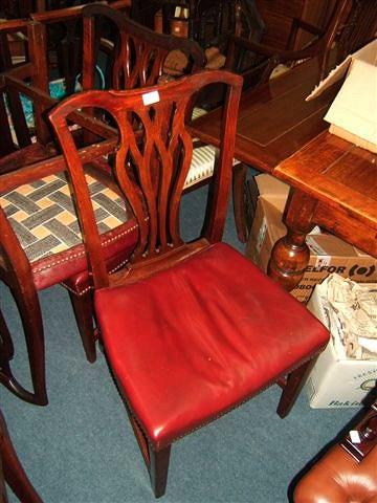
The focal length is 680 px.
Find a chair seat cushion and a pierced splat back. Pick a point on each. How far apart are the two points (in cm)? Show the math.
Chair seat cushion: pixel (202, 340), depth: about 165.0 cm
Pierced splat back: pixel (152, 165), depth: about 176.5 cm
Gap in the image plane: about 46.0 cm
Depth gap = 176.5 - 165.0 = 11.5 cm
Straight-line distance = sqrt(gap in the image plane^2 + depth gap^2) = sqrt(46.0^2 + 11.5^2) = 47.4 cm
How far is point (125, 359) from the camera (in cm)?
159.2
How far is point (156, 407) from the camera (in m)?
1.52
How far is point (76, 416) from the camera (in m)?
1.99
